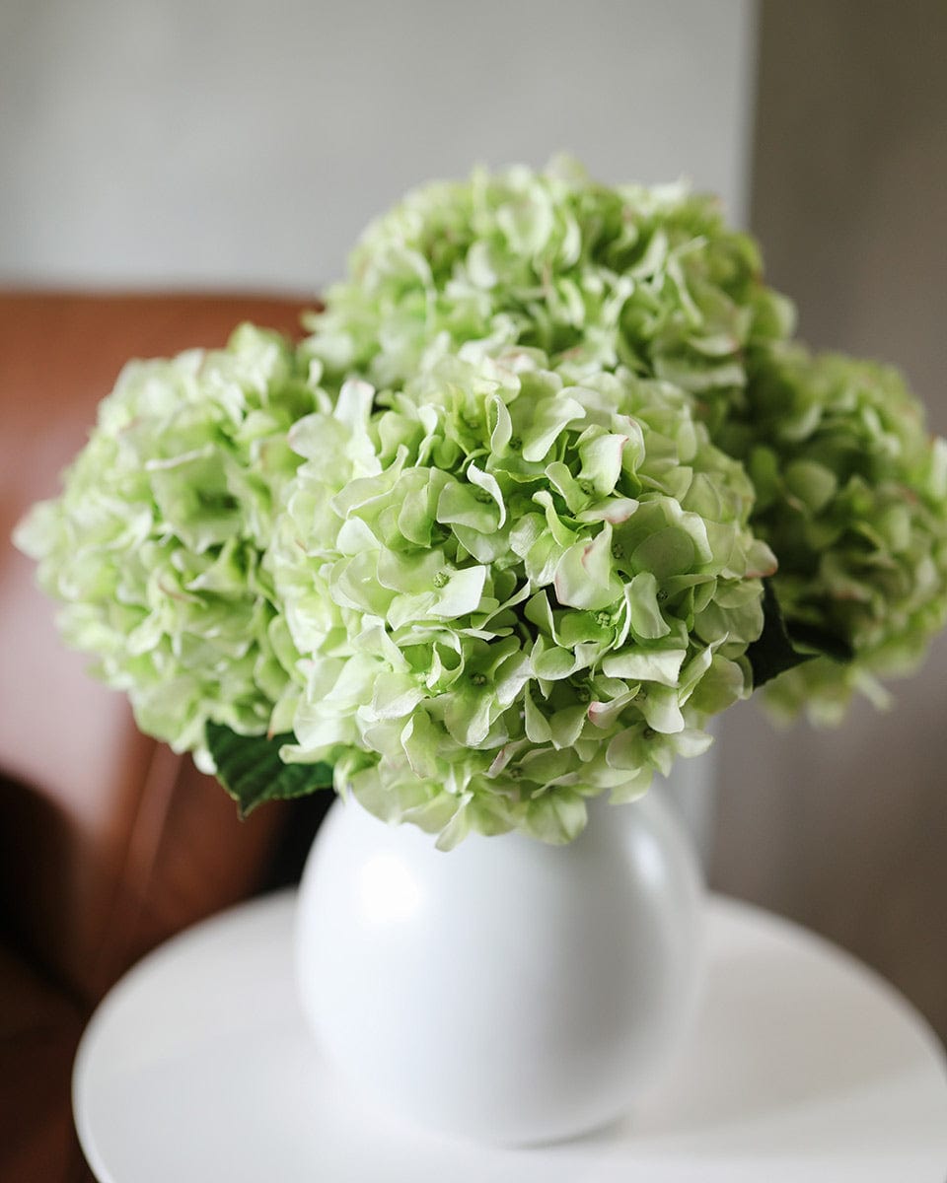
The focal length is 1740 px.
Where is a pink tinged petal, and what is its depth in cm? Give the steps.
Location: (646, 664)
Edges: (602, 664), (682, 662)
Apparent size = √((682 − 602)² + (664 − 662)²) = 80 px
Physical size ≈ 2.9 cm
Depth = focal length × physical size / apparent size = 1740 × 2.9 / 80 = 63.1 cm
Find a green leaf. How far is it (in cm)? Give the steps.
Location: (260, 768)
Edges: (207, 746), (329, 787)
Apparent size = √((329 − 207)² + (787 − 746)²) = 129 px
Physical size ≈ 5.5 cm
Depth = focal length × physical size / apparent size = 1740 × 5.5 / 129 = 74.2 cm
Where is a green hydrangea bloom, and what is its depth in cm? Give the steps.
Location: (511, 591)
Edges: (284, 750), (721, 452)
Apparent size = √((721 − 284)² + (750 − 452)²) = 529 px
Physical size ≈ 19.3 cm
Depth = focal length × physical size / apparent size = 1740 × 19.3 / 529 = 63.5 cm
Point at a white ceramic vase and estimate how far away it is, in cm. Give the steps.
Location: (502, 968)
Edges: (300, 975), (700, 960)
Apparent size = √((700 − 300)² + (975 − 960)²) = 400 px
Physical size ≈ 17.3 cm
Depth = focal length × physical size / apparent size = 1740 × 17.3 / 400 = 75.3 cm
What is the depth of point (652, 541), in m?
0.624
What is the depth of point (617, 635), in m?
0.618
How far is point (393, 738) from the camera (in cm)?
63.3
